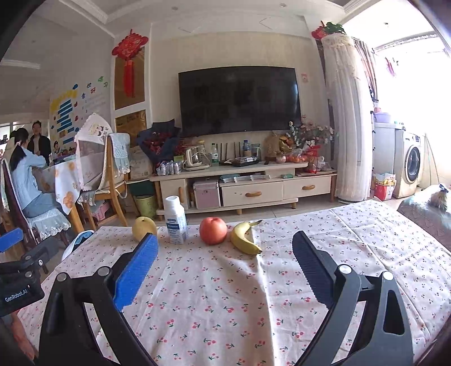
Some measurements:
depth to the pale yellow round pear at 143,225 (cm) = 46.3
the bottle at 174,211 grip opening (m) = 0.056
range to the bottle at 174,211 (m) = 0.446
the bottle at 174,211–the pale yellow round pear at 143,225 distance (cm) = 12.0
